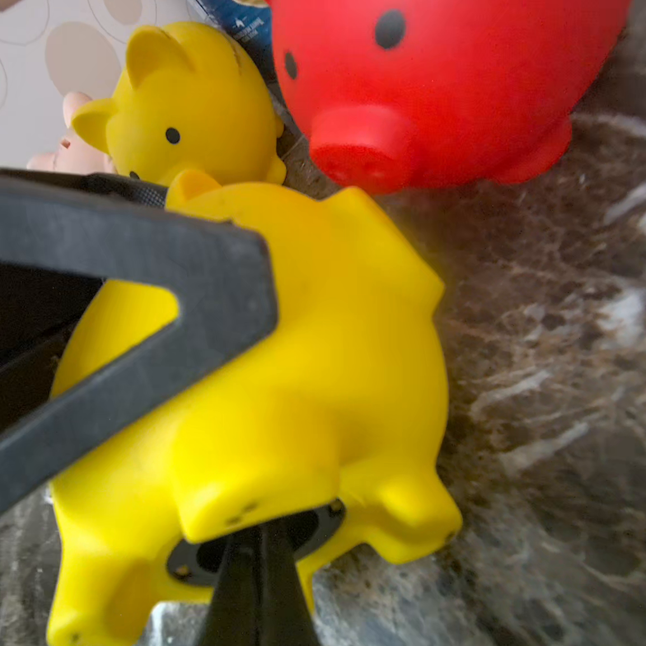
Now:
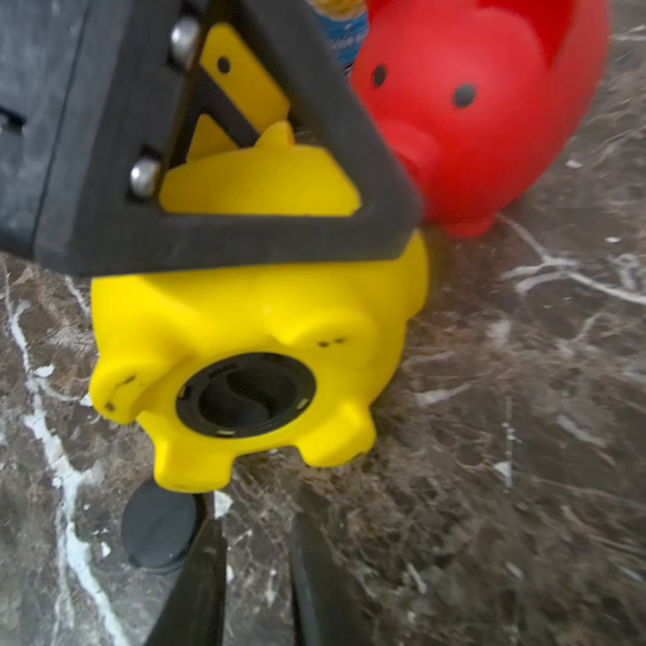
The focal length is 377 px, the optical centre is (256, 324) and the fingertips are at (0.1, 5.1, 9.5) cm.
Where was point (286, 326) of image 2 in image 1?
[185, 509]
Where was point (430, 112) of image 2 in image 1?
[361, 74]
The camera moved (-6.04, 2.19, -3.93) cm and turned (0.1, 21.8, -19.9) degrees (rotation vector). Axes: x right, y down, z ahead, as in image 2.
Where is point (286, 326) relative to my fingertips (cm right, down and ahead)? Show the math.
Match in image 1: (185, 509)
Lens distortion: small
Without the rotation = (185, 509) rotated by (-0.1, -21.8, 19.9) degrees = (-58, 477)
Parallax in x = -58 - 286 = -344 px
Pixels from centre = -58 - 256 = -314 px
Depth = (focal length · move right - pixels from centre · move ahead) / parallax = (377 · (-6.04) - (-314) · (-3.93)) / (-344) = (-2277.08 - 1234.02) / (-344) = -3511.1 / (-344) = 10.2 cm
Right of the camera = (x - centre x) · depth / focal length = (286 - 256) · 10.2 / 377 = 0.8 cm
Down from the camera = (y - centre y) · depth / focal length = (326 - 324) · 10.2 / 377 = 0.1 cm
Offset = (right, down, depth) - fingertips = (0.8, 0.1, 10.2) - (0.1, 5.1, 9.5) = (0.7, -5.0, 0.7) cm
Between the fingers? no
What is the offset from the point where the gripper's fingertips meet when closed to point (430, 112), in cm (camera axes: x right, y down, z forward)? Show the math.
Match in image 1: (361, 74)
Lens distortion: small
Without the rotation = (361, 74) rotated by (-0.1, -21.8, 19.9) degrees = (290, 115)
Parallax in x = 290 - 430 = -140 px
Pixels from centre = 290 - 256 = 34 px
Depth = (focal length · move right - pixels from centre · move ahead) / parallax = (377 · (-6.04) - 34 · (-3.93)) / (-140) = (-2277.08 - (-133.62)) / (-140) = -2143.46 / (-140) = 15.3 cm
Right of the camera ≈ 7.1 cm
Down from the camera ≈ -8.0 cm
Offset = (right, down, depth) - fingertips = (7.1, -8.0, 15.3) - (0.1, 5.1, 9.5) = (7.0, -13.1, 5.8) cm
Between the fingers? no
